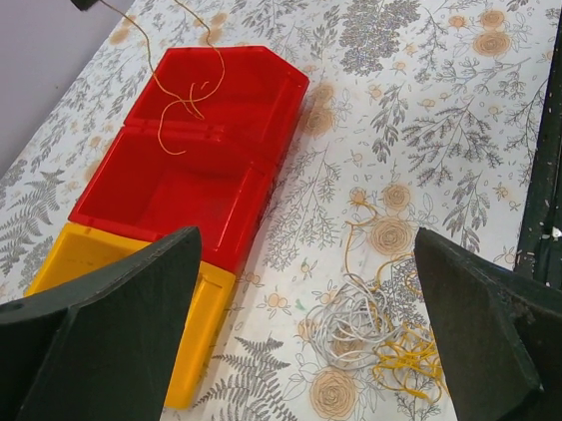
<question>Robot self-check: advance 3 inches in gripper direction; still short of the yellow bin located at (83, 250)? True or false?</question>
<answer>true</answer>
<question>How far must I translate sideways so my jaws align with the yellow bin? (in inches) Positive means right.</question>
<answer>-9.3</answer>
